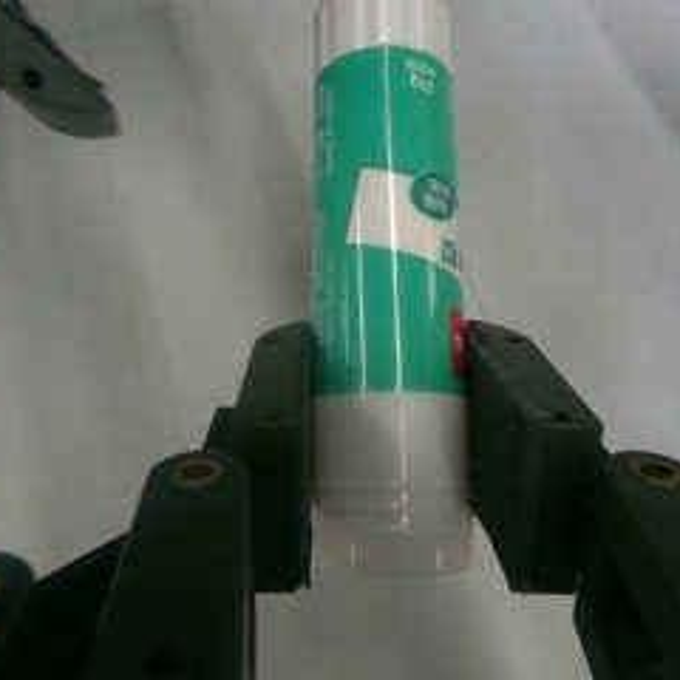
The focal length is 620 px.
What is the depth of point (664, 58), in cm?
18.4
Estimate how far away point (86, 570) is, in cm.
6.7
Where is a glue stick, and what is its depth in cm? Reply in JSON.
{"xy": [389, 403], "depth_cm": 7.8}
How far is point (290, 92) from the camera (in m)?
0.197
